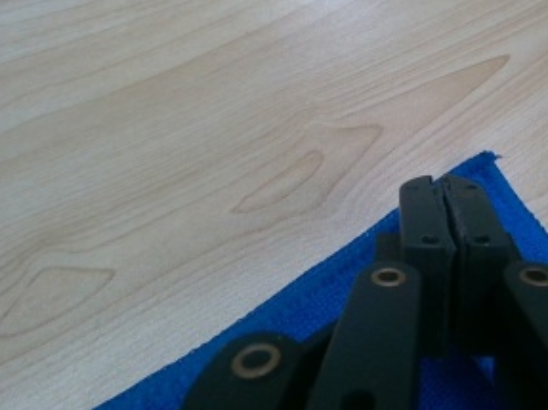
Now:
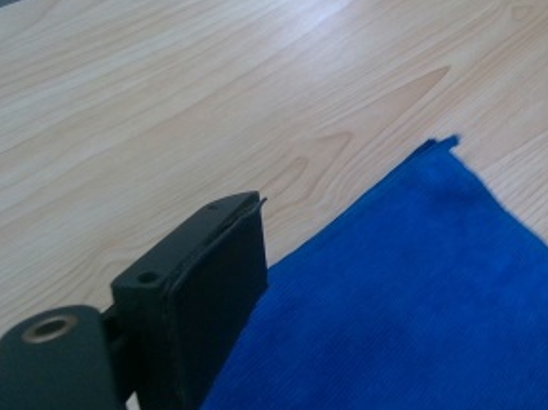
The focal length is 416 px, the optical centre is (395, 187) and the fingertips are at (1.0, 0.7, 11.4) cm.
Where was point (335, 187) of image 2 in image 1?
[355, 197]
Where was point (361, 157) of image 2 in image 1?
[392, 160]
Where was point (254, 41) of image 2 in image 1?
out of view
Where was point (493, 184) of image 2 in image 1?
out of view
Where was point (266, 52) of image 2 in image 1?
[284, 6]
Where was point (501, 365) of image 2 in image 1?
out of view
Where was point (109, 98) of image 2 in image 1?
[75, 39]
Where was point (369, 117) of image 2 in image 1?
[407, 108]
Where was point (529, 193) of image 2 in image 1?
out of view
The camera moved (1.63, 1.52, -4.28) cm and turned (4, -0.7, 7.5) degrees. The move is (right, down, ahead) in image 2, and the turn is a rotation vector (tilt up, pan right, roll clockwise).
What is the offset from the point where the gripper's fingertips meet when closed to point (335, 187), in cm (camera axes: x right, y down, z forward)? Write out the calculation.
In image 1: (355, 197)
Lens distortion: small
Corrected for the turn = (355, 197) rotated by (-4, 0.7, -7.5) degrees = (363, 231)
Disparity in y = 231 − 187 = 44 px
Pixels from centre = 231 − 187 = 44 px
Depth = (focal length × move down − pixels from centre × move ahead) ÷ disparity = (416 × 1.52 − 44 × (-4.28)) ÷ 44 = (632.32 − (-188.32)) ÷ 44 = 820.64 ÷ 44 = 18.7 cm
Right of the camera = (x − centre x) × depth ÷ focal length = (335 − 395) × 18.7 ÷ 416 = -2.7 cm
Down from the camera = (y − centre y) × depth ÷ focal length = (187 − 187) × 18.7 ÷ 416 = 0.0 cm
Offset = (right, down, depth) − fingertips = (-2.7, 0.0, 18.7) − (1.0, 0.7, 11.4) = (-3.7, -0.7, 7.3) cm
Between the fingers? no
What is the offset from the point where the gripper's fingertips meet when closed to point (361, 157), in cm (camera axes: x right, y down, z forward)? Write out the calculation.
In image 1: (392, 160)
Lens distortion: small
Corrected for the turn = (392, 160) rotated by (-4, 0.7, -7.5) degrees = (395, 189)
Disparity in x = 395 − 361 = 34 px
Pixels from centre = 395 − 395 = 0 px
Depth = (focal length × move right − pixels from centre × move ahead) ÷ disparity = (416 × 1.63 − 0 × (-4.28)) ÷ 34 = (678.08 − 0) ÷ 34 = 678.08 ÷ 34 = 19.9 cm
Right of the camera = (x − centre x) × depth ÷ focal length = (361 − 395) × 19.9 ÷ 416 = -1.6 cm
Down from the camera = (y − centre y) × depth ÷ focal length = (157 − 187) × 19.9 ÷ 416 = -1.4 cm
Offset = (right, down, depth) − fingertips = (-1.6, -1.4, 19.9) − (1.0, 0.7, 11.4) = (-2.6, -2.1, 8.5) cm
Between the fingers? no
